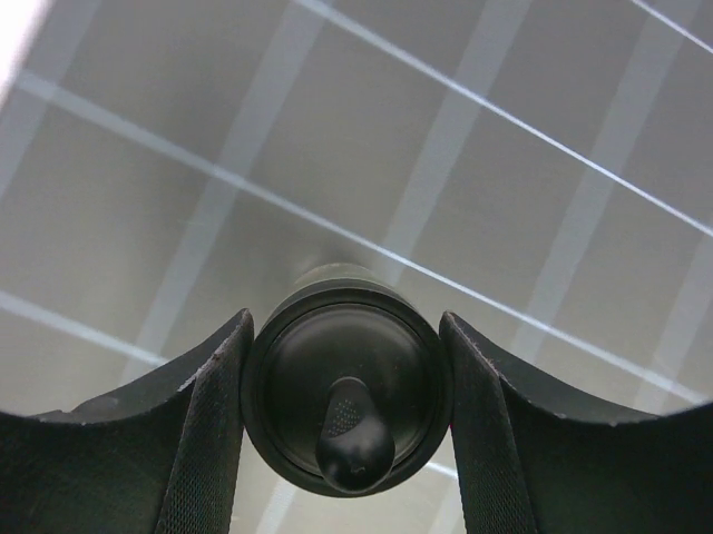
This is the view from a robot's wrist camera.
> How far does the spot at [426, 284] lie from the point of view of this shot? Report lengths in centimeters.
26.5 centimeters
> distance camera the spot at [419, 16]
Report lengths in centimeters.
25.6 centimeters
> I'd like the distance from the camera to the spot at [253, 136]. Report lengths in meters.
0.243 meters
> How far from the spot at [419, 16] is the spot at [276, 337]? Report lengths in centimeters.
22.5 centimeters
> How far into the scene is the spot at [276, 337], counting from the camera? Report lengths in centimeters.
11.7 centimeters
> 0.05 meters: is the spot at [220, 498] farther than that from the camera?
yes
